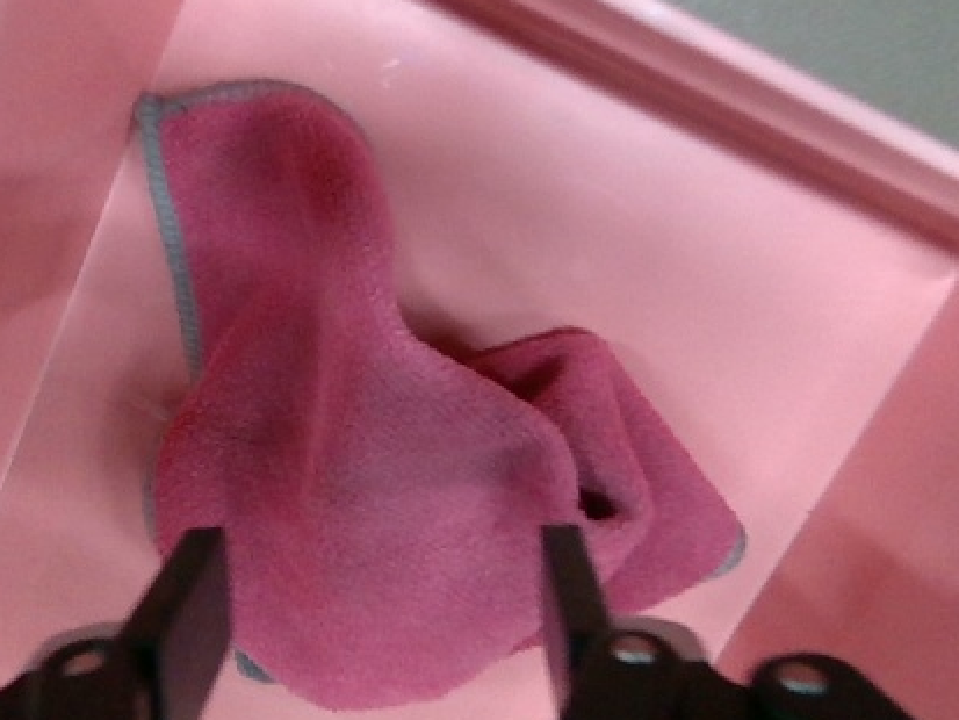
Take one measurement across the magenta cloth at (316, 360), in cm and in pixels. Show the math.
True span ≈ 16.1 cm
Opposite edges: (144, 137), (533, 641)
Span in pixels = √((533 - 144)² + (641 - 137)²) = 637 px
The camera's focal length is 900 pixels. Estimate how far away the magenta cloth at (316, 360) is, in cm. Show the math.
Distance = focal length × true span / span in pixels = 900 × 16.1 / 637 = 22.7 cm
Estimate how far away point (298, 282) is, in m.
0.223
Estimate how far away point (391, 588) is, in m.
0.217
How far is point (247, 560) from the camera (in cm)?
22.1
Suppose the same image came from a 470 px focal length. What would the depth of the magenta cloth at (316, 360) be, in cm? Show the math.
Distance = focal length × true span / span in pixels = 470 × 16.1 / 637 = 11.9 cm
